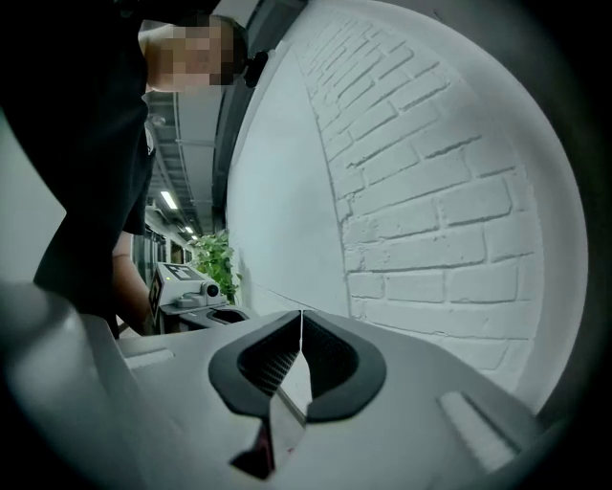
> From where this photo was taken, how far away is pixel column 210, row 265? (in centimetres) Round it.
114 centimetres.
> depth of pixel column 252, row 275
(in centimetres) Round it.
112 centimetres.
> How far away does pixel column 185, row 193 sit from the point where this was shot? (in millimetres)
2943 millimetres.
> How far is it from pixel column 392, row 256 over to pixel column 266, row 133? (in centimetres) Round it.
105 centimetres.
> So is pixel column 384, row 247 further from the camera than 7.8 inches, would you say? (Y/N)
Y.
